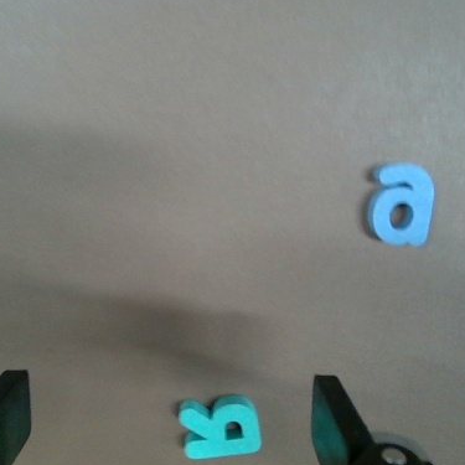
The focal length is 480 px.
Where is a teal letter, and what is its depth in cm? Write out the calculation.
Pixel: (222, 429)
Endpoints: (189, 431), (258, 421)
Size in pixels = sqrt((258 - 189)^2 + (431 - 421)^2) = 70 px
True size: about 3.1 cm
Depth = focal length * true size / size in pixels = 480 * 3.1 / 70 = 21.3 cm
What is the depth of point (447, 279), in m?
0.206
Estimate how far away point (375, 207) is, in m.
0.194
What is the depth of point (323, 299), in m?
0.208
